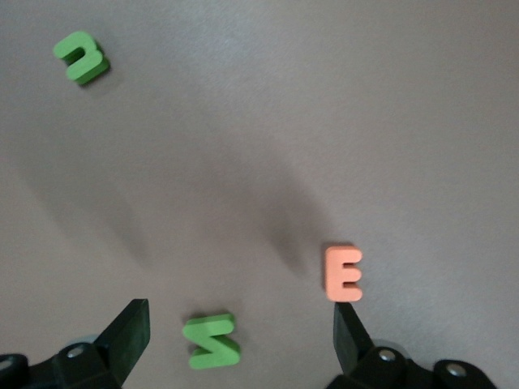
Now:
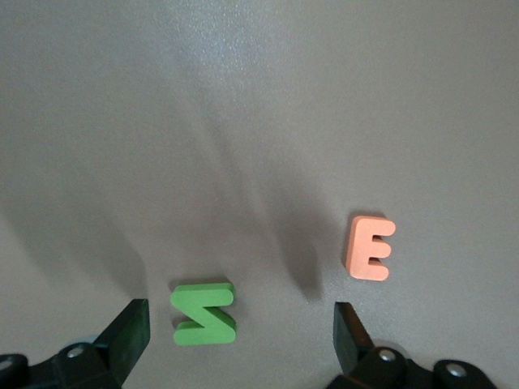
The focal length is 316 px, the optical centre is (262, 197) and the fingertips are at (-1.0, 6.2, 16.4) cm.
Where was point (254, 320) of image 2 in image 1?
[255, 343]
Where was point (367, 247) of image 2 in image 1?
[340, 273]
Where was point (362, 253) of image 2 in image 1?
[336, 278]
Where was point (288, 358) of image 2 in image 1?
[288, 372]
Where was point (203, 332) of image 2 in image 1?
[213, 357]
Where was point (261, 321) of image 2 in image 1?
[261, 343]
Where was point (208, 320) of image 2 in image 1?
[216, 346]
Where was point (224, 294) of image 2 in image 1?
[226, 324]
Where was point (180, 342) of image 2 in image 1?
[195, 366]
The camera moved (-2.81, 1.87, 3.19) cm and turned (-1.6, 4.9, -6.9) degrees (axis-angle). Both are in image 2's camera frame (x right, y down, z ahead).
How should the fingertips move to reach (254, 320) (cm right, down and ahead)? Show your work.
Same point in image 1: (255, 343)
Lens distortion: small
Without the rotation = (255, 343) rotated by (1.6, -4.9, 6.9) degrees = (211, 330)
Parallax in x = 211 - 254 = -43 px
Pixels from centre = 211 - 262 = -51 px
Depth = (focal length * move right - pixels from centre * move ahead) / parallax = (316 * (-2.81) - (-51) * 3.19) / (-43) = (-887.96 - (-162.69)) / (-43) = -725.27 / (-43) = 16.9 cm
Right of the camera = (x - centre x) * depth / focal length = (254 - 262) * 16.9 / 316 = -0.4 cm
Down from the camera = (y - centre y) * depth / focal length = (320 - 197) * 16.9 / 316 = 6.6 cm
From the fingertips = (right, down, depth) - fingertips = (-0.4, 6.6, 16.9) - (-1.0, 6.2, 16.4) = (0.6, 0.4, 0.5) cm
Would closing now pinch that exact spot? yes
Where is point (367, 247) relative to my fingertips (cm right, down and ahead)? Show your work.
Same point in image 1: (340, 273)
Lens distortion: small
Without the rotation = (340, 273) rotated by (1.6, -4.9, 6.9) degrees = (303, 270)
Parallax in x = 303 - 367 = -64 px
Pixels from centre = 303 - 262 = 41 px
Depth = (focal length * move right - pixels from centre * move ahead) / parallax = (316 * (-2.81) - 41 * 3.19) / (-64) = (-887.96 - 130.79) / (-64) = -1018.75 / (-64) = 15.9 cm
Right of the camera = (x - centre x) * depth / focal length = (367 - 262) * 15.9 / 316 = 5.3 cm
Down from the camera = (y - centre y) * depth / focal length = (247 - 197) * 15.9 / 316 = 2.5 cm
From the fingertips = (right, down, depth) - fingertips = (5.3, 2.5, 15.9) - (-1.0, 6.2, 16.4) = (6.3, -3.7, -0.5) cm
Would closing now pinch that exact spot? no
